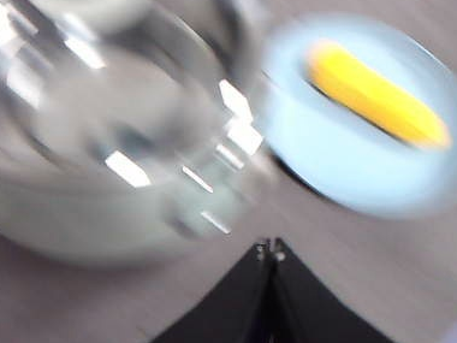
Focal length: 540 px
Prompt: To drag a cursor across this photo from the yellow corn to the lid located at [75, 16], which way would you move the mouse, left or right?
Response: Left.

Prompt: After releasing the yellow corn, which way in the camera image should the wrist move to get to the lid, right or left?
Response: Left.

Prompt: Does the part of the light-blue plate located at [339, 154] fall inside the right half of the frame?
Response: Yes.

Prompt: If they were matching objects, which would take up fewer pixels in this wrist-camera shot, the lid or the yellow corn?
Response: The yellow corn.

